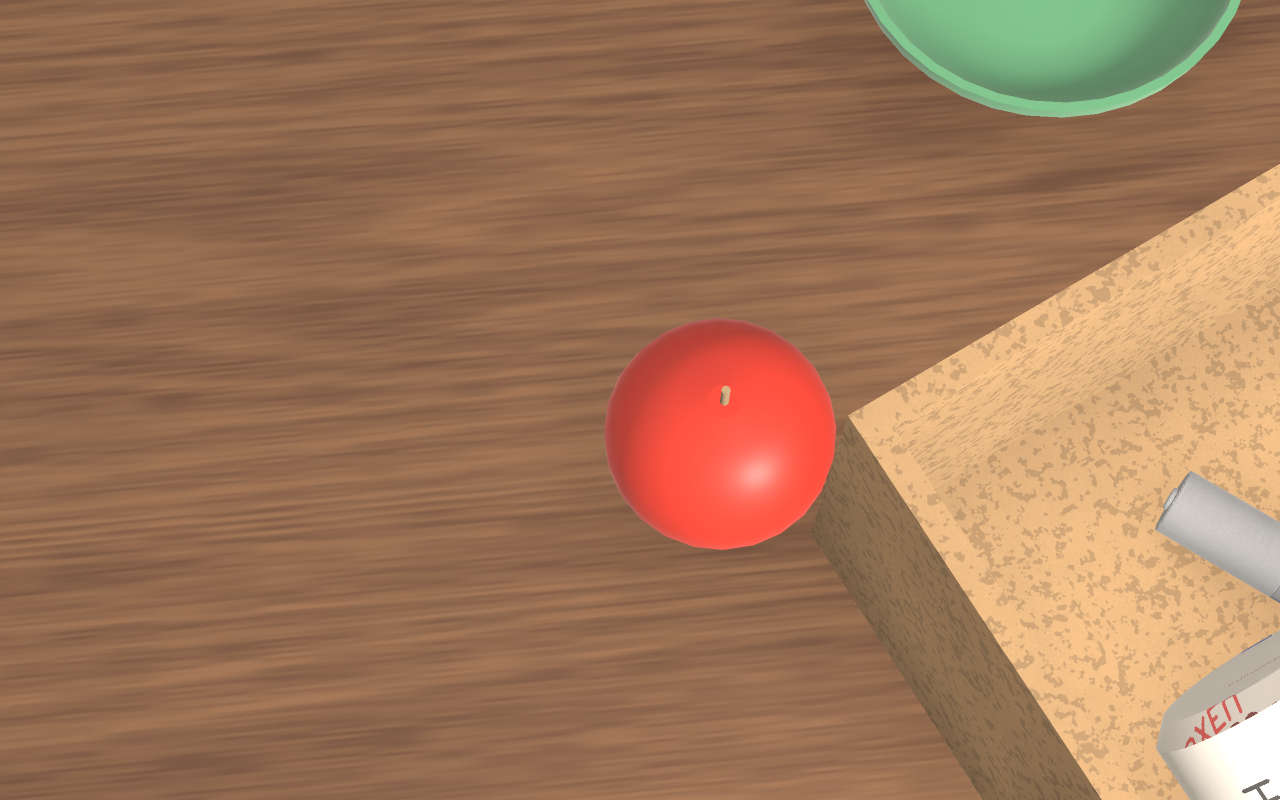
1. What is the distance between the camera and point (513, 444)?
Approximately 70.9 centimetres
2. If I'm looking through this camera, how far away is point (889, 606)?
Approximately 65.6 centimetres
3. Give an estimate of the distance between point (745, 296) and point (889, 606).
Approximately 12.1 centimetres
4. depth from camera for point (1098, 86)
Approximately 73.6 centimetres
